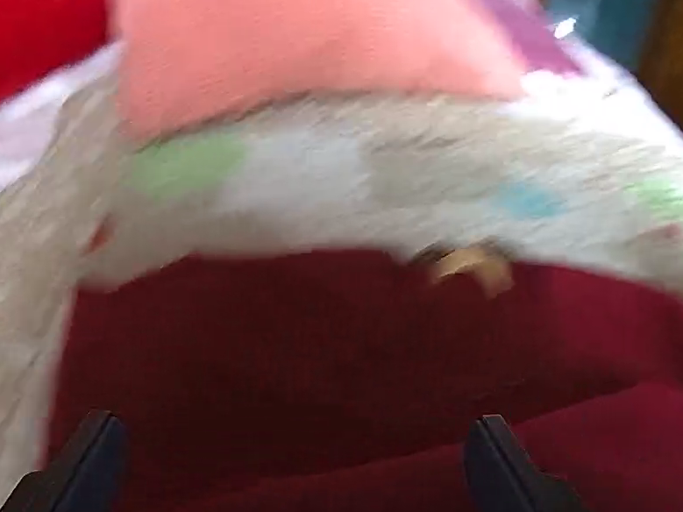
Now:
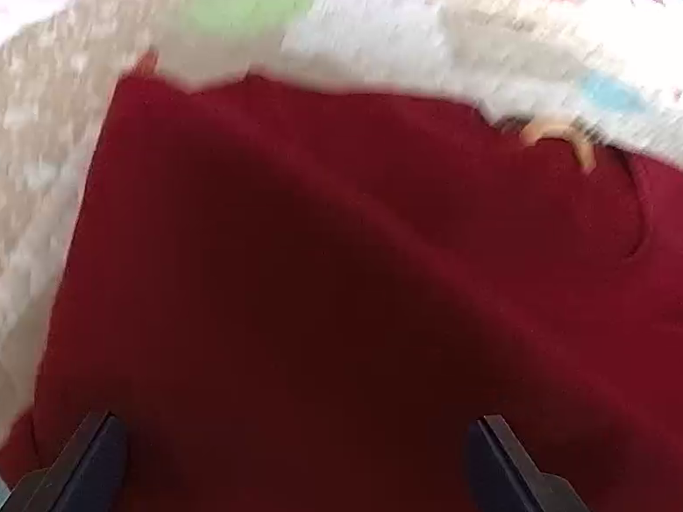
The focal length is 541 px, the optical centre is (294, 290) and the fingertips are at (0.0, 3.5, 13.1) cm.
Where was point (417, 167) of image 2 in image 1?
[334, 328]
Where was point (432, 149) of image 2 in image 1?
[352, 302]
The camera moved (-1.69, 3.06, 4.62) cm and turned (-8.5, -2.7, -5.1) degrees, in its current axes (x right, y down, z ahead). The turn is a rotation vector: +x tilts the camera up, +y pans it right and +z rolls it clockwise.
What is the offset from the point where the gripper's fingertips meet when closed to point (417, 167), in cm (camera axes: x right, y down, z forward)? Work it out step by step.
Same point in image 1: (334, 328)
Lens distortion: small
Without the rotation = (334, 328) rotated by (8.5, 2.7, 5.1) degrees = (360, 252)
Parallax in y = 252 - 167 = 85 px
Pixels from centre = 252 - 290 = -38 px
Depth = (focal length × move down - pixels from centre × move ahead) / parallax = (541 × 3.06 - (-38) × 4.62) / 85 = (1655.46 - (-175.56)) / 85 = 1831.02 / 85 = 21.5 cm
Right of the camera ≈ 5.1 cm
Down from the camera ≈ -5.1 cm
From the fingertips = (right, down, depth) - fingertips = (5.1, -5.1, 21.5) - (0.0, 3.5, 13.1) = (5.1, -8.6, 8.4) cm
Between the fingers? no
